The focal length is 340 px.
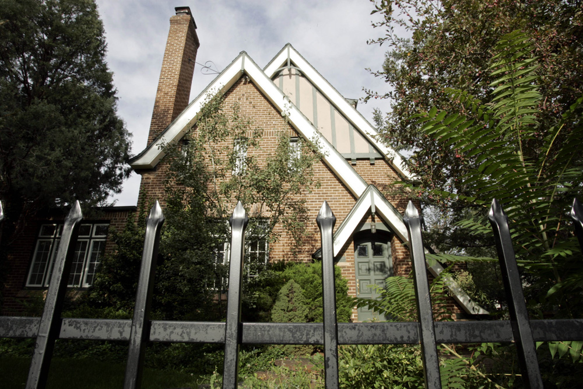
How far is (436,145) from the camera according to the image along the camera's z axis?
23.6 feet

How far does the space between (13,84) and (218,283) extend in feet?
37.3

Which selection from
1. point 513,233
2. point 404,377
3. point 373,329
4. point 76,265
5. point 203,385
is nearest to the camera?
point 373,329

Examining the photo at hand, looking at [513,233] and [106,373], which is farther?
[106,373]

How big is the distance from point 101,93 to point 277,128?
916 cm

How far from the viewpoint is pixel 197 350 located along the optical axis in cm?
749

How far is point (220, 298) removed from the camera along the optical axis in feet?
28.3

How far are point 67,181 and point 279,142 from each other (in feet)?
28.1

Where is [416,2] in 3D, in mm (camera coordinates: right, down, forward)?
(2815, -4318, 7562)

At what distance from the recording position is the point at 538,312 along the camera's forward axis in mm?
2051

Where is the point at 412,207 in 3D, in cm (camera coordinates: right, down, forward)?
(49, 5, 135)

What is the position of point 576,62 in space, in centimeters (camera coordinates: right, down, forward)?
(468, -217, 551)

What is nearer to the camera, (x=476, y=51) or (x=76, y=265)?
(x=476, y=51)

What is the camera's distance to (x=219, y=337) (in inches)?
48.8

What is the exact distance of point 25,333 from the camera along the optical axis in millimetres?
1287

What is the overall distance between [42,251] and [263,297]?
936 centimetres

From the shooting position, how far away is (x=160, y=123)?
12766 millimetres

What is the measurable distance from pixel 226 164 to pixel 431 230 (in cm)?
911

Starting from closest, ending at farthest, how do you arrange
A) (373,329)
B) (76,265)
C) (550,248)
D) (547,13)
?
(373,329) → (550,248) → (547,13) → (76,265)

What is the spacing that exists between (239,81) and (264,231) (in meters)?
6.91

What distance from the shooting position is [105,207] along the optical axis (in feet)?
39.1

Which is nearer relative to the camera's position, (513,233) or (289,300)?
(513,233)

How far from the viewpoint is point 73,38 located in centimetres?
1404
